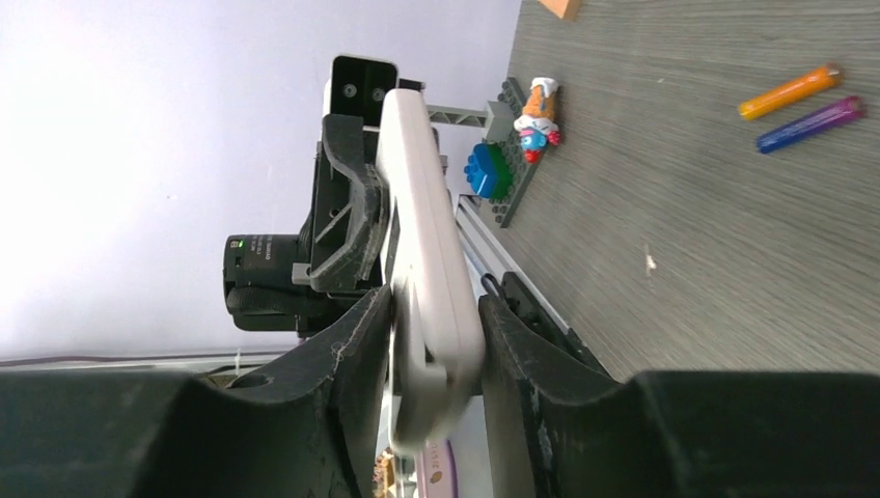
- Say whether the orange battery at 823,78 is less than 300 millimetres from the pincer tips. Format: JSON
- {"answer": true}
- Tell me how much farther the gripper must advance to line up with the purple battery at 845,111. I need it in millimeters. Format: JSON
- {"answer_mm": 91}
- Where does the purple battery at 845,111 sit, left or right, with respect to the gripper? Format: JSON
- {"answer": "right"}
